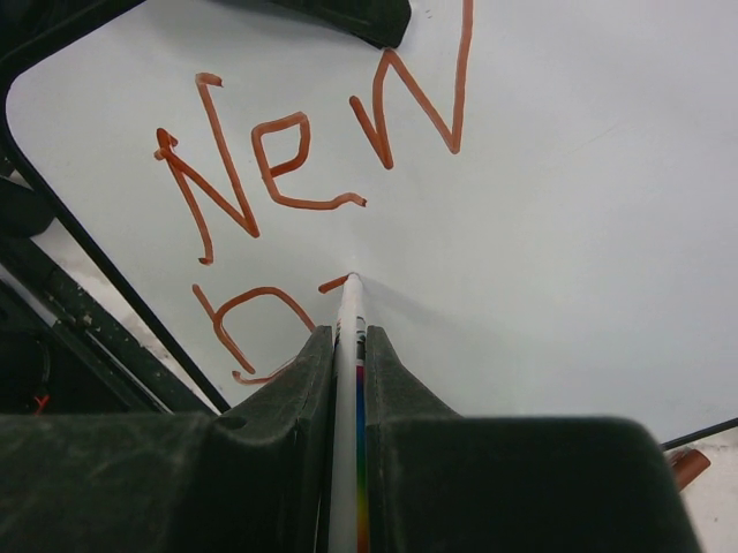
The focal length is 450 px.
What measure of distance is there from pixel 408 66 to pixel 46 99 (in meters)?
0.123

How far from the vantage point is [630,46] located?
6.10 inches

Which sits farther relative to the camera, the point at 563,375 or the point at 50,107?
the point at 563,375

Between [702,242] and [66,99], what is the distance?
0.253 metres

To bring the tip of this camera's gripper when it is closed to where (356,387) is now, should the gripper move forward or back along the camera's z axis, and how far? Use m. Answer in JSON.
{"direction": "back", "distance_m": 0.034}

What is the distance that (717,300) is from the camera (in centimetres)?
20.6

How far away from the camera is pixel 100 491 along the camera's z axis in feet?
0.101

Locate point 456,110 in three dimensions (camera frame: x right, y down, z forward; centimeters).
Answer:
(3.0, -6.0, 16.1)

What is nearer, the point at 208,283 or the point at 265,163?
the point at 265,163

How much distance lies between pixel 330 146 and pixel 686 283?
0.168 metres

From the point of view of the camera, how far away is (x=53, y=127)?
155mm

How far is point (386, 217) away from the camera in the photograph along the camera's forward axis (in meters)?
0.177

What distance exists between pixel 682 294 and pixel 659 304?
0.035ft

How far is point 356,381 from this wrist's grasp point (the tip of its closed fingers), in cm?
3.2

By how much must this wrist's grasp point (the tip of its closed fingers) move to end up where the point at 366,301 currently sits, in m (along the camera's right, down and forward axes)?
(0.003, -0.010, 0.044)

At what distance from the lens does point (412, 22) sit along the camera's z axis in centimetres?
14.8

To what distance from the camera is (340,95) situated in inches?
6.14

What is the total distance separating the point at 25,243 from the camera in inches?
16.33

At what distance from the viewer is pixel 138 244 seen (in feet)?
0.575

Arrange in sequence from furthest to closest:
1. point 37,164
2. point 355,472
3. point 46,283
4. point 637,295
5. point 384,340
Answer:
point 46,283
point 637,295
point 37,164
point 384,340
point 355,472

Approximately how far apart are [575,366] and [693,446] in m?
0.119

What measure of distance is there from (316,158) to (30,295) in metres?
0.381

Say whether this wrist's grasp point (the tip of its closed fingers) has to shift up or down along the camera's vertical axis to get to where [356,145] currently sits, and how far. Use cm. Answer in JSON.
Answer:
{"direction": "up", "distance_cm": 6.8}

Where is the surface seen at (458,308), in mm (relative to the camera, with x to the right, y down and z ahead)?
(38, 13, 198)

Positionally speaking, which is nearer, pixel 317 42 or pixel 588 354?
pixel 317 42

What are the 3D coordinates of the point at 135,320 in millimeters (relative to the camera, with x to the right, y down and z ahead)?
(-193, 34, 367)

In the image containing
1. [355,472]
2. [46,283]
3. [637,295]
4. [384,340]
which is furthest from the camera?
[46,283]
